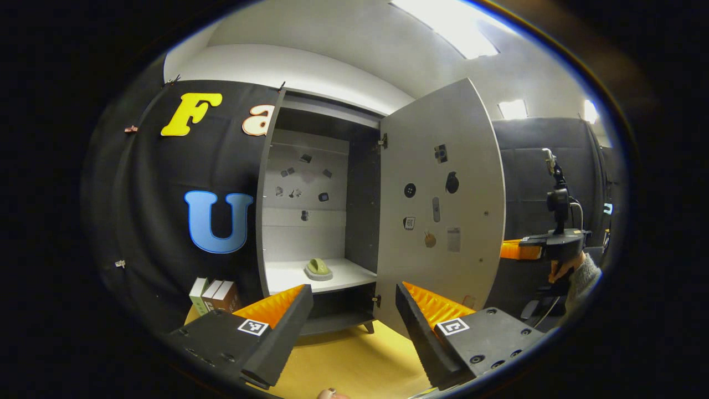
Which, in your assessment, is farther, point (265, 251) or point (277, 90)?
point (277, 90)

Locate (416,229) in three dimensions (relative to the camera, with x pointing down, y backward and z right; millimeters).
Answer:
(76, -405, 154)

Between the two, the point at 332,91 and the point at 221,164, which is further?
the point at 332,91

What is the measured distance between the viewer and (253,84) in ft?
2.40

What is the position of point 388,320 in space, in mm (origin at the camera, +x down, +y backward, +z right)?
(433, -441, 115)

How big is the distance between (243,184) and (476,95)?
0.93m

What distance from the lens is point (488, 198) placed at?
0.25m

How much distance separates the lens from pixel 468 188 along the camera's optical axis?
0.29m

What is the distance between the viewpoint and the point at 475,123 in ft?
0.88

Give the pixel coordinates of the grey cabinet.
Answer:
[266,188]

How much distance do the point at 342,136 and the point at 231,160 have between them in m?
0.55

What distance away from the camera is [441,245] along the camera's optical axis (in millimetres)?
335

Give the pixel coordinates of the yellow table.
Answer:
(349, 366)

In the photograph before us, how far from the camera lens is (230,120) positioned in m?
0.67

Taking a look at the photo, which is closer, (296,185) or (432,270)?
(432,270)

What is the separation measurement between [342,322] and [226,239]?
0.63 meters

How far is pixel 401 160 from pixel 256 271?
82.5cm

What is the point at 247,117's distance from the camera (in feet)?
2.40

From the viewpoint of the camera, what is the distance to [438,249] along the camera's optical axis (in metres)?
0.34

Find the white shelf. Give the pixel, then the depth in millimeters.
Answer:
(288,275), 497 millimeters
